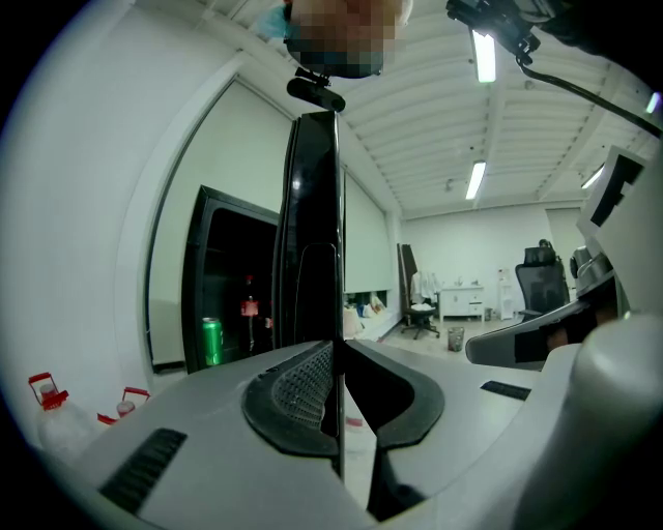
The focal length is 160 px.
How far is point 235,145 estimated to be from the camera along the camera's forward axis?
2.852ft

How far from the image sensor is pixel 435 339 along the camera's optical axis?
213.5 cm

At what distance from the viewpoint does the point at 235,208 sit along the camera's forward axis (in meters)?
0.271

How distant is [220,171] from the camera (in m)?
0.796

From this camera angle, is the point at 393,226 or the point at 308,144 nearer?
the point at 308,144

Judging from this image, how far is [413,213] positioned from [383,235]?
1445 millimetres

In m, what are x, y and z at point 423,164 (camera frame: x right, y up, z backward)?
(1.655, 1.859, -2.373)

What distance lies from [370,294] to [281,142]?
2475mm

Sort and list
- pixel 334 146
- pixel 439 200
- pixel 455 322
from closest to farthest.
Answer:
1. pixel 334 146
2. pixel 455 322
3. pixel 439 200

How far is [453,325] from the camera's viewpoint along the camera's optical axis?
2.576 meters

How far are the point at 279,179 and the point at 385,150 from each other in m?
2.032

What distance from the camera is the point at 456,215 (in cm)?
329.0

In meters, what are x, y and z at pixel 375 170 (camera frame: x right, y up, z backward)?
(0.788, 1.777, -2.642)

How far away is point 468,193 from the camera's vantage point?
2.808 metres

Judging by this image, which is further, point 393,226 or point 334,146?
point 393,226

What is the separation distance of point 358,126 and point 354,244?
1.743 metres

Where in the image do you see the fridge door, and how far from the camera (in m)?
[310, 206], 0.118 m

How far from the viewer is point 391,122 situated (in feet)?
5.399
